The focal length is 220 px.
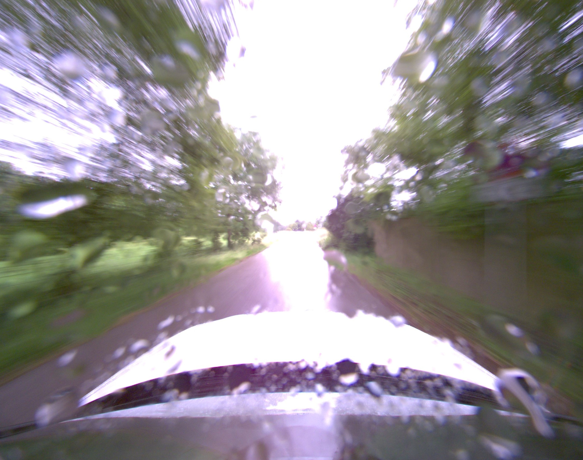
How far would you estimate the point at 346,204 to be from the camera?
13781 millimetres

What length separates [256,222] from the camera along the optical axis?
21.4 meters

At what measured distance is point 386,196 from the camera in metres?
12.0

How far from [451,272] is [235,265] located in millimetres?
8169

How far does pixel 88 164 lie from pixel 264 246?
16.0 metres

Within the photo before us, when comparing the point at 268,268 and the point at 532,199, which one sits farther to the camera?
the point at 268,268

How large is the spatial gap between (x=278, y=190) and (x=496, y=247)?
16.4 m

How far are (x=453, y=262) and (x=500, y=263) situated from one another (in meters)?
1.34

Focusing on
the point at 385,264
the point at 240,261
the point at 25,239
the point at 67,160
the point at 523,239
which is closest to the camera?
the point at 523,239

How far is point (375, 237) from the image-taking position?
35.7 feet

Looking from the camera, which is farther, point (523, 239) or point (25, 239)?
point (25, 239)

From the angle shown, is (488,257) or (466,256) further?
(466,256)

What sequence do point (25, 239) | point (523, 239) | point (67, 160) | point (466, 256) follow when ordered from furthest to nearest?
point (25, 239)
point (67, 160)
point (466, 256)
point (523, 239)

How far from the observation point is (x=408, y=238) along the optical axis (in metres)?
7.66

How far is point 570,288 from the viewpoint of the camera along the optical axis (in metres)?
3.04

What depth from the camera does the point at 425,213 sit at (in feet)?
17.6

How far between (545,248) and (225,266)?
948cm

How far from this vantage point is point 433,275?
6184 mm

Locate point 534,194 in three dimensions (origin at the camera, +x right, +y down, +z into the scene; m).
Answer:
(4.18, -0.59, 3.81)

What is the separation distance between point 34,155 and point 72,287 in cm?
327

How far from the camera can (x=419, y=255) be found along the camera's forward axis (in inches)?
272

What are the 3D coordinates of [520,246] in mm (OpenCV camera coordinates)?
(3745, 301, 3627)

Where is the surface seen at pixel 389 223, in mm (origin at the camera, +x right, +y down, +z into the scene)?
(3946, -236, 9210)
